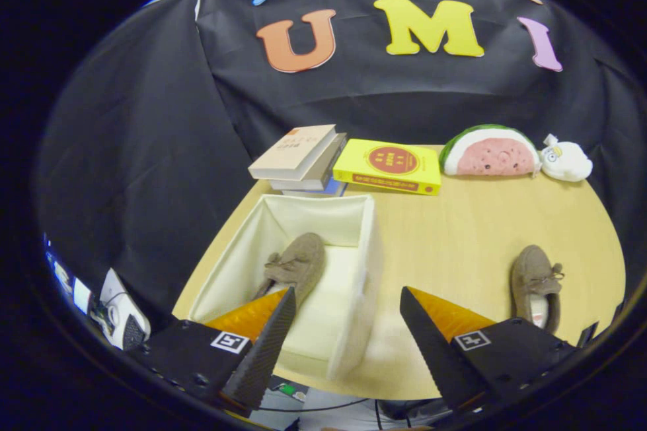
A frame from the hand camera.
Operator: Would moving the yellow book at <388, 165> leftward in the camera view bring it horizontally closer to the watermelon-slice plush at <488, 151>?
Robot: no
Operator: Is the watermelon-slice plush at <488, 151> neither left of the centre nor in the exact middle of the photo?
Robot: yes
